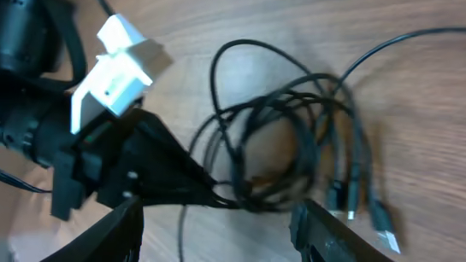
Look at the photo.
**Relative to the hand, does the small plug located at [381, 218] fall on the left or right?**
Right

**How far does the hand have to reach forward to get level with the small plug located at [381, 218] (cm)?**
Approximately 6.9 cm

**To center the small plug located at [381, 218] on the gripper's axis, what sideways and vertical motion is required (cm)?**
Right: 10.9 cm, down: 7.7 cm

